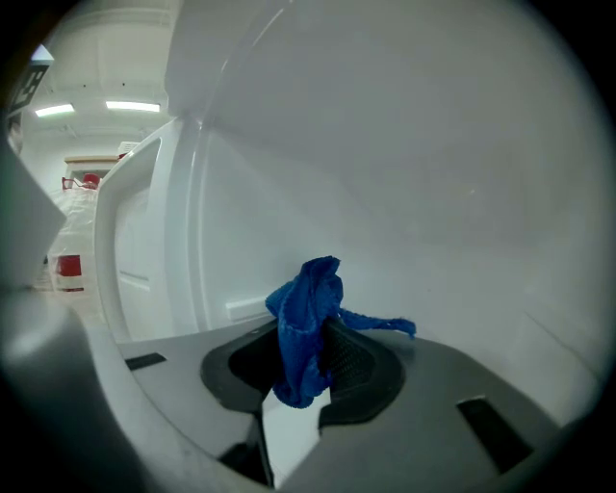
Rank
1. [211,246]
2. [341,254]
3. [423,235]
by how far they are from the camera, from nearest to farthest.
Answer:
[211,246], [423,235], [341,254]

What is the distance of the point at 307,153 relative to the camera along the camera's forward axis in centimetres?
13.9

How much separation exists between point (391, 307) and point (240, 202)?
17.8 cm

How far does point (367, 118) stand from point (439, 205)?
4.32 inches

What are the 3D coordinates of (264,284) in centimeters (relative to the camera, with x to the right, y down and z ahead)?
(-3.5, 3.3, 11.3)

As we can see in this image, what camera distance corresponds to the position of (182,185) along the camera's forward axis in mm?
81

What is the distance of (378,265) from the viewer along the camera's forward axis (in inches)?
5.84

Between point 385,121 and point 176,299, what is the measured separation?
0.24 meters

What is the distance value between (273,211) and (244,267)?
52 millimetres

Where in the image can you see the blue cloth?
(308,314)

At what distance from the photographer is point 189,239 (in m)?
0.08

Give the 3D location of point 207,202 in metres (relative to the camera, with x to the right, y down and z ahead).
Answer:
(-0.070, -0.028, 0.088)

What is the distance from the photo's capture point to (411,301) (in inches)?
4.90

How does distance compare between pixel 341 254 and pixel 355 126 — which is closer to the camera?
pixel 355 126

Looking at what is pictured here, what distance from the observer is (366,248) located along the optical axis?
157 mm

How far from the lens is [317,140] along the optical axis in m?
0.13

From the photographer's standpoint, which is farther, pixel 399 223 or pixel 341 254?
pixel 341 254

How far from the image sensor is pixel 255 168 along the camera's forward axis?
111 millimetres
